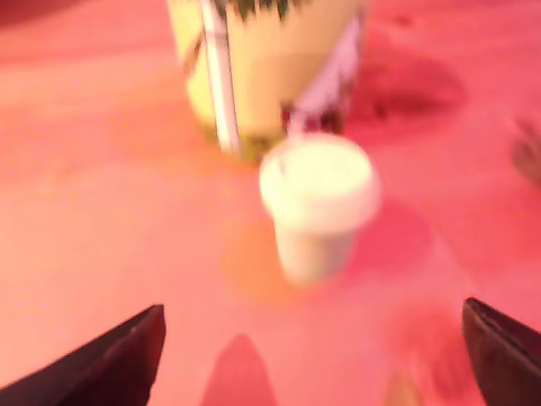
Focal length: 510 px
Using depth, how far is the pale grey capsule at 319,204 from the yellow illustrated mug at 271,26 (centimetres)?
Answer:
6 centimeters
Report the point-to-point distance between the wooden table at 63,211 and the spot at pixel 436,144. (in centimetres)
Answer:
16 centimeters
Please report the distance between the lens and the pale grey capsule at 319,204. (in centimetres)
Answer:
14 centimeters
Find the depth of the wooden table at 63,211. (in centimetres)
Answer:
20 centimeters
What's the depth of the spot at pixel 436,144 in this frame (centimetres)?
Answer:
23 centimeters
